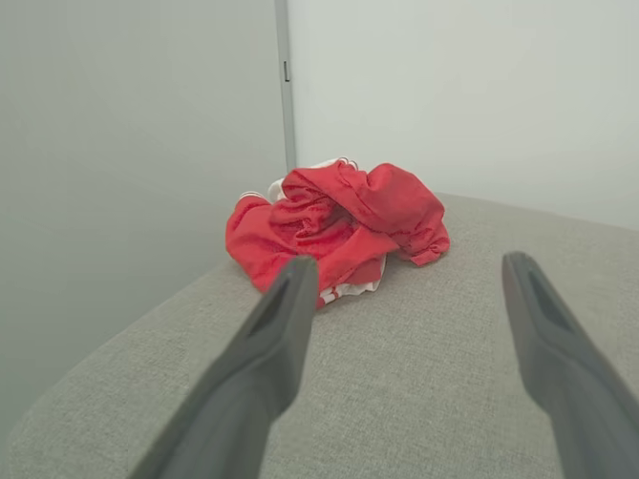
distance from camera to the garment seen at x=343, y=224?
(A) 376 millimetres (B) 665 millimetres (C) 213 millimetres
-> A
So how far away from us is pixel x=439, y=395 in this picture?
(A) 579 millimetres (B) 283 millimetres
-> B
How far away from the viewer does pixel x=178, y=347 sit?
(A) 671 millimetres (B) 205 millimetres (C) 371 millimetres
-> C
What is the direct line distance between pixel x=615, y=138 and the garment seen at x=343, y=224?
(A) 1442 millimetres (B) 293 millimetres (C) 498 millimetres (D) 847 millimetres
-> C
Length of the straight line joining pixel x=279, y=106 and pixel x=178, y=347?
(A) 959 millimetres (B) 1505 millimetres (C) 612 millimetres
-> C
